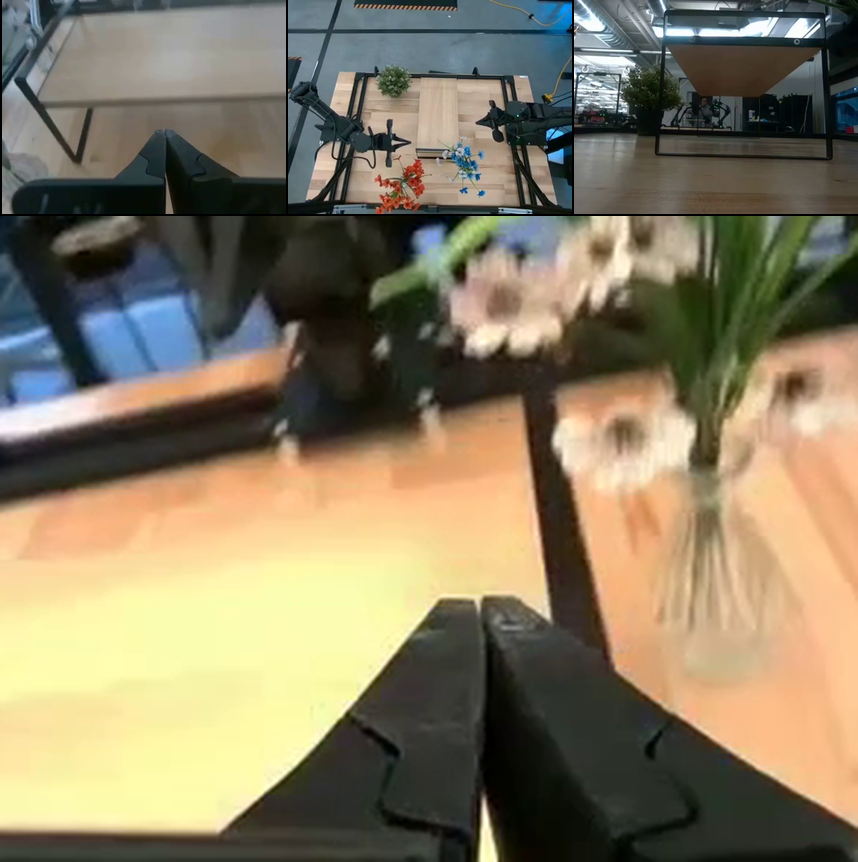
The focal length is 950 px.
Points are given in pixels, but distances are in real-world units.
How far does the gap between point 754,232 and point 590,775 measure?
262 millimetres

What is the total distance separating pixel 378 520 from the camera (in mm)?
355

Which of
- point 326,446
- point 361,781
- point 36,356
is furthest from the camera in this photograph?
point 36,356

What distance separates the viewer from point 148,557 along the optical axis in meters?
0.370

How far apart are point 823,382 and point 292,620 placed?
446 mm

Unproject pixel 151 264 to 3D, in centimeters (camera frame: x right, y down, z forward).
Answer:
(-13.7, -13.4, 45.0)

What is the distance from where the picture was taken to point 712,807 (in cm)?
6.4

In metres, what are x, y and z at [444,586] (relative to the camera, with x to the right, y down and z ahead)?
(0.004, 0.015, 0.313)

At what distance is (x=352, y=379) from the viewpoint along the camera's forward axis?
686 mm

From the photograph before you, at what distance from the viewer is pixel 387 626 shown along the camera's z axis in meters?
0.304

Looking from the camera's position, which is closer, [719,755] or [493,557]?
[719,755]

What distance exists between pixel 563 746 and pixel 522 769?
0.011 meters

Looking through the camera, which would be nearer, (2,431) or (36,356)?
(2,431)

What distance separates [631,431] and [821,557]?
278 millimetres

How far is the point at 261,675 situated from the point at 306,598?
0.036 metres

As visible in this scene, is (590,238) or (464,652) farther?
(590,238)

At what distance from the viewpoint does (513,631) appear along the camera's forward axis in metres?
0.097

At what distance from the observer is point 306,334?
2.218ft

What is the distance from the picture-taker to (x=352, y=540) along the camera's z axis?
0.348m

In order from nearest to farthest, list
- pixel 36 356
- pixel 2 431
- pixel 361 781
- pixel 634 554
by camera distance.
pixel 361 781
pixel 634 554
pixel 2 431
pixel 36 356

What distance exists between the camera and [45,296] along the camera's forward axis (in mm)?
2326

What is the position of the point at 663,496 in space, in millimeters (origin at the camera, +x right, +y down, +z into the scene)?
(133, -25, 552)

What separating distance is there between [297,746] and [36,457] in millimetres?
581
